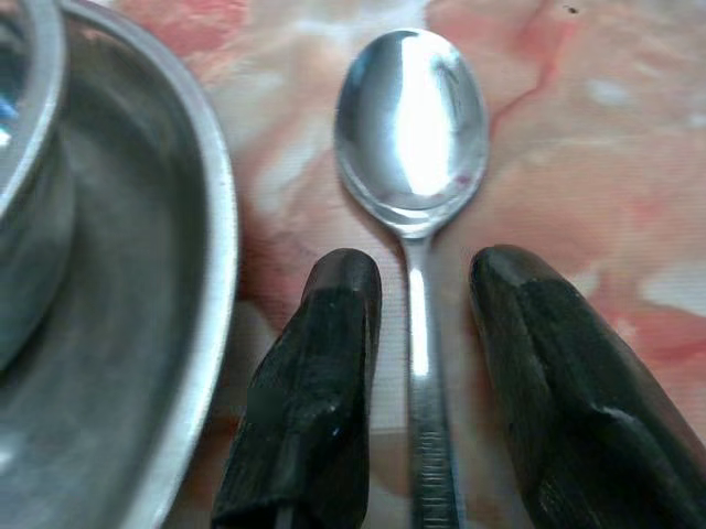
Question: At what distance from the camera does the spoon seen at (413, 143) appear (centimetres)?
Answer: The photo places the spoon seen at (413, 143) at a depth of 12.0 cm.

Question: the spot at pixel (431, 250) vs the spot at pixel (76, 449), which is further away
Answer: Comparing the spot at pixel (431, 250) with the spot at pixel (76, 449), the object at greater depth is the spot at pixel (431, 250).

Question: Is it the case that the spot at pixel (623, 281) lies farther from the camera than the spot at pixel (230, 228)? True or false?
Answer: True

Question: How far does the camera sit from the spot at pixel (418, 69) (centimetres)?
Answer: Looking through the camera, the spot at pixel (418, 69) is about 12.7 cm away.

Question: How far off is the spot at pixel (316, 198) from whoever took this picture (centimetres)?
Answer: The spot at pixel (316, 198) has a depth from the camera of 11.6 cm.

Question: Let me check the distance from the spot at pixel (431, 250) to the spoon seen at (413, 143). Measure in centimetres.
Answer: The distance separating the spot at pixel (431, 250) and the spoon seen at (413, 143) is roughly 3.0 cm.

